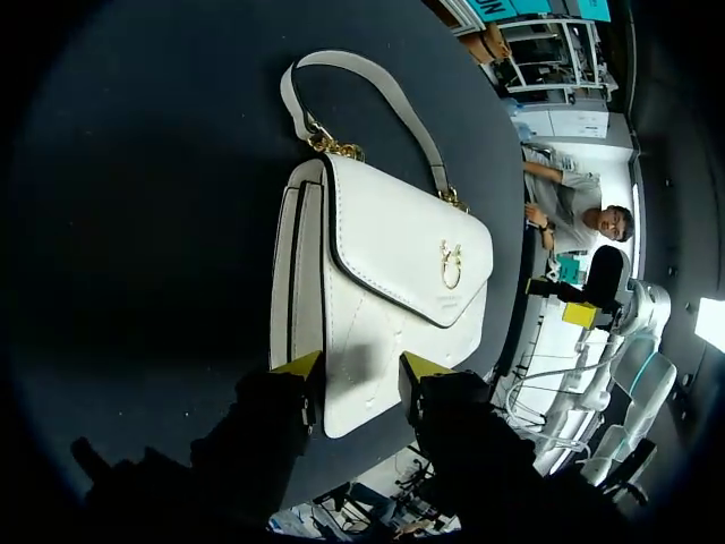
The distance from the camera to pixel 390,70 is 0.169m.
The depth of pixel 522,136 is 3.041m.
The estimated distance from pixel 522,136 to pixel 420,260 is 4.681m.
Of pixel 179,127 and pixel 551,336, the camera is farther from pixel 551,336.
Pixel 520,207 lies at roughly 0.542m from the camera.
